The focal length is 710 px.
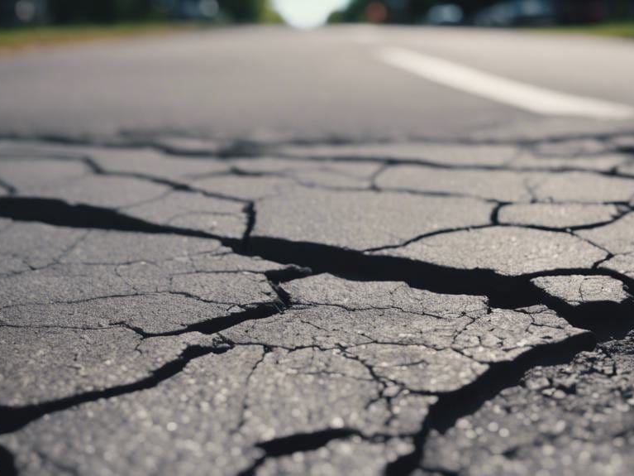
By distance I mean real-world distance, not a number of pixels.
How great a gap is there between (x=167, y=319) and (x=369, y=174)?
4.54 ft

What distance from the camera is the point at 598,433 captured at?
1215 millimetres

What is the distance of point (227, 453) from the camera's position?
117 cm

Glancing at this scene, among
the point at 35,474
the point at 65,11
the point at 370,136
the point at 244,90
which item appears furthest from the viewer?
the point at 65,11

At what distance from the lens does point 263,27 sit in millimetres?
25333

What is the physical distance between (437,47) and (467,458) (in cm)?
919

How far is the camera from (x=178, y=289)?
5.95 feet

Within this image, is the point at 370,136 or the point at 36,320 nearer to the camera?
the point at 36,320

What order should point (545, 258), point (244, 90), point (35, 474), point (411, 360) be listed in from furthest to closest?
point (244, 90)
point (545, 258)
point (411, 360)
point (35, 474)

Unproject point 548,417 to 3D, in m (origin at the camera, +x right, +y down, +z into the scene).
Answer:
(0.41, 0.32, 1.27)

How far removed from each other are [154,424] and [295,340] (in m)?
0.38

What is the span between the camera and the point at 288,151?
3.27 m

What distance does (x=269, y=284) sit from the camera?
1827 mm

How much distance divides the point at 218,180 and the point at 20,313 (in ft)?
3.97

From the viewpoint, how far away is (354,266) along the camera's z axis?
1990 millimetres

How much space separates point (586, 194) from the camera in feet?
8.13

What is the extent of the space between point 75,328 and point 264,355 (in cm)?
46

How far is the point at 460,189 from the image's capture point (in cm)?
254

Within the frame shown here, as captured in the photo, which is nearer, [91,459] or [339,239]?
[91,459]

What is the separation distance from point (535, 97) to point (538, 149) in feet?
5.35

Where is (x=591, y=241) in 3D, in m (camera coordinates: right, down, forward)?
(0.79, 0.01, 2.03)

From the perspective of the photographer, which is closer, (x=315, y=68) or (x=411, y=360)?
(x=411, y=360)

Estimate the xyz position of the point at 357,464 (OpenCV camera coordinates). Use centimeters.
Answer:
(7, 36, 114)
